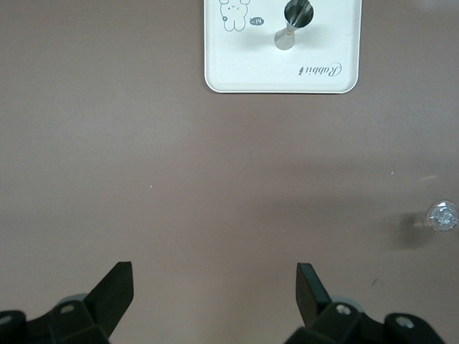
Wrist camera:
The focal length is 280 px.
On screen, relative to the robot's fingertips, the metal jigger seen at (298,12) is higher.
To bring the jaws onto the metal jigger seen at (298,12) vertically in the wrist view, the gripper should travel 295 millimeters up.
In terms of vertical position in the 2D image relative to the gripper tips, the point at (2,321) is further down.
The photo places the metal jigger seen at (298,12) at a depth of 438 millimeters.
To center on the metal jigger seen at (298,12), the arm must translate right.
